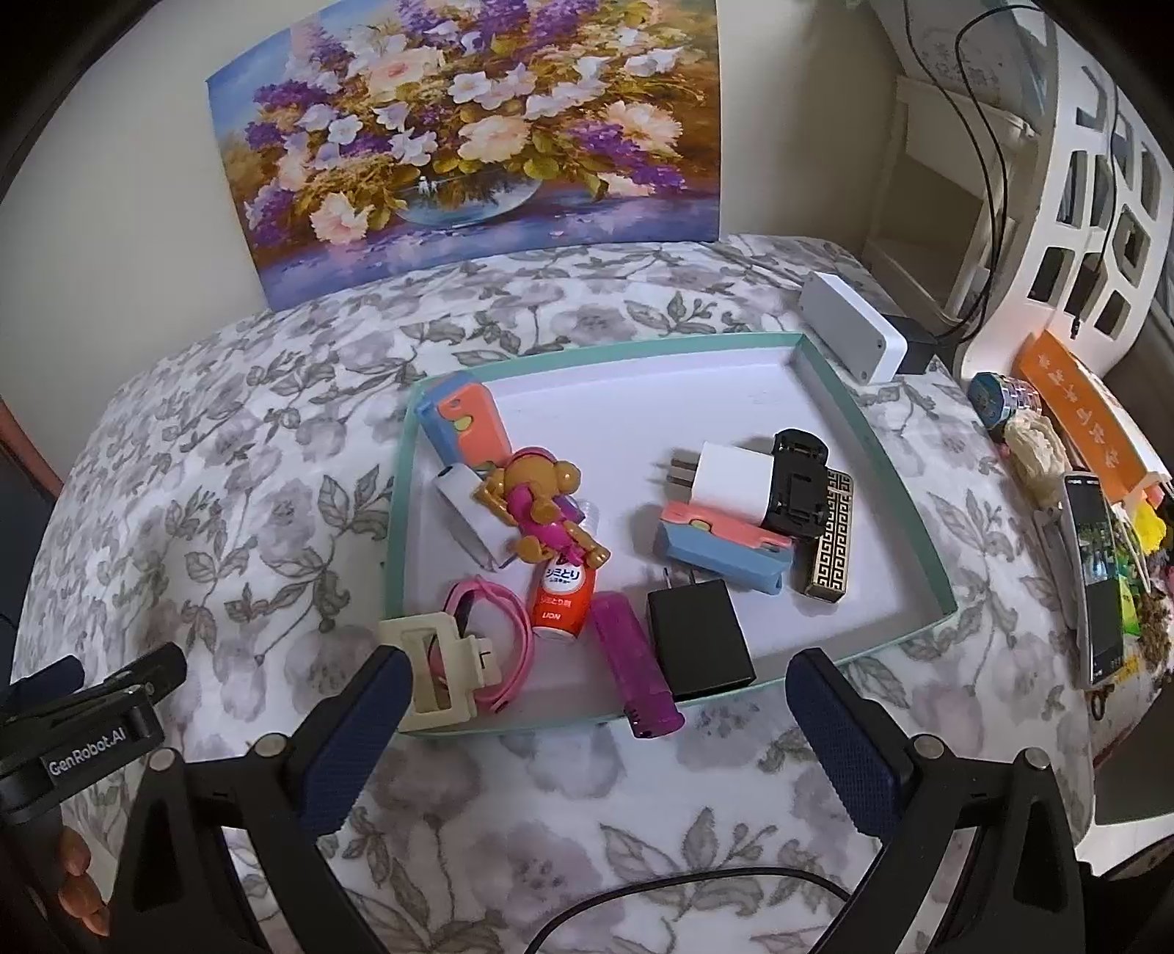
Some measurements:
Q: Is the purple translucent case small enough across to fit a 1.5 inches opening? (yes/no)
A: Yes
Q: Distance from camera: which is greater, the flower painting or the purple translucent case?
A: flower painting
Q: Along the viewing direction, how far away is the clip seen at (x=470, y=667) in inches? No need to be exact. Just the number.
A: 7
